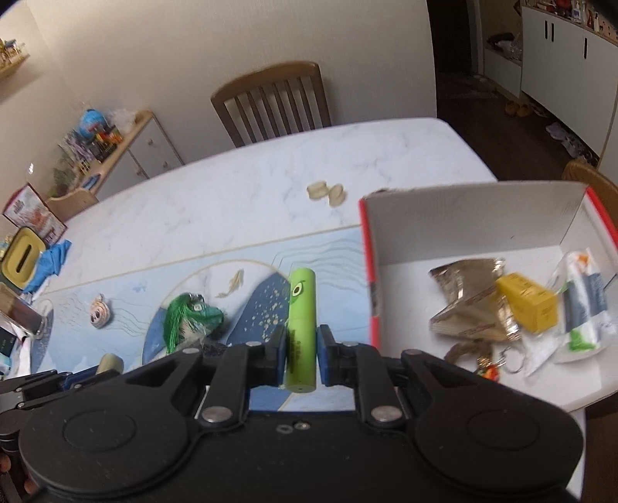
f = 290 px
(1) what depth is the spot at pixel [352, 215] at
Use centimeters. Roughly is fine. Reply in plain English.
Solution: The spot at pixel [352, 215] sits 40 centimetres from the camera.
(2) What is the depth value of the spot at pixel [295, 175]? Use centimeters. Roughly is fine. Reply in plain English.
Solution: Measured from the camera, the spot at pixel [295, 175] is 49 centimetres away.
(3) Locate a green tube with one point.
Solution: [301, 325]
